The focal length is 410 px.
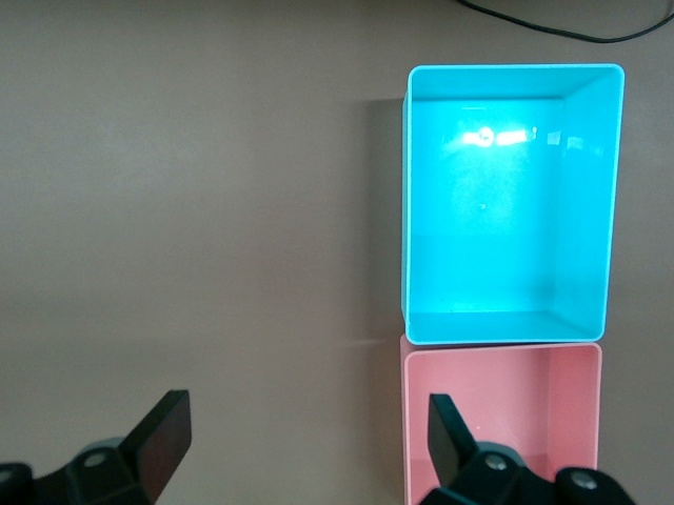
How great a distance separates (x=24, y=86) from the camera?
542 mm

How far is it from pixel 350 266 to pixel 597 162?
334 mm

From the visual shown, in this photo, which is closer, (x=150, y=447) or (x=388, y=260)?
(x=150, y=447)

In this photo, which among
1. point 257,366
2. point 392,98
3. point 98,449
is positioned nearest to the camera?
point 98,449

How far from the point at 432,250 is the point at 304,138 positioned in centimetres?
23.5

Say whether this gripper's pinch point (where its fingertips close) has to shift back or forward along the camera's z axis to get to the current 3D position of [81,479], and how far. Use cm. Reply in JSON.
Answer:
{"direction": "back", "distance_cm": 6.5}

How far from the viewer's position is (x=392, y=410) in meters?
0.601

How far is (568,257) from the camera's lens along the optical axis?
54.6cm

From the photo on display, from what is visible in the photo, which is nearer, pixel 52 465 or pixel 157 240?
pixel 157 240

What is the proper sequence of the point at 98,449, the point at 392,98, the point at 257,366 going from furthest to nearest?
1. the point at 257,366
2. the point at 392,98
3. the point at 98,449

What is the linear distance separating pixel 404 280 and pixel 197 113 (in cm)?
35.5

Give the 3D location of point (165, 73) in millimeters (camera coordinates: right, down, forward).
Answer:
(-232, -243, 541)

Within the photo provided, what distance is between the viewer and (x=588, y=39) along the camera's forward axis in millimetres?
537

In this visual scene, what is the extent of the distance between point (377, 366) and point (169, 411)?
487 millimetres

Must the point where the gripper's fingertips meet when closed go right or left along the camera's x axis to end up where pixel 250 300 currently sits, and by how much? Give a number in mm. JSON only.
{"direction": "left", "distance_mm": 116}

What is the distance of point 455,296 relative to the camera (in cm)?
58.2

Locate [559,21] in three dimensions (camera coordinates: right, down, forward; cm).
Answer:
(29.2, -30.9, 53.5)

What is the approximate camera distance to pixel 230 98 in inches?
21.46

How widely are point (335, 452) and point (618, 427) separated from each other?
1.400 ft

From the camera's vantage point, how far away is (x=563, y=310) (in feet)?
1.832

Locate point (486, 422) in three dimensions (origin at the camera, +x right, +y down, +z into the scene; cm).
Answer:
(21.9, 25.1, 60.4)

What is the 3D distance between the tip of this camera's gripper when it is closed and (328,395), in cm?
45.8

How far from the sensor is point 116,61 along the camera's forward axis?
539 mm

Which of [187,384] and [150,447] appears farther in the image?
[187,384]

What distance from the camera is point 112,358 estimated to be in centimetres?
58.9

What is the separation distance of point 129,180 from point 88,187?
5.7cm

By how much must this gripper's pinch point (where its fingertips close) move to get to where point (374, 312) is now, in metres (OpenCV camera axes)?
(0.061, 0.024, 0.418)
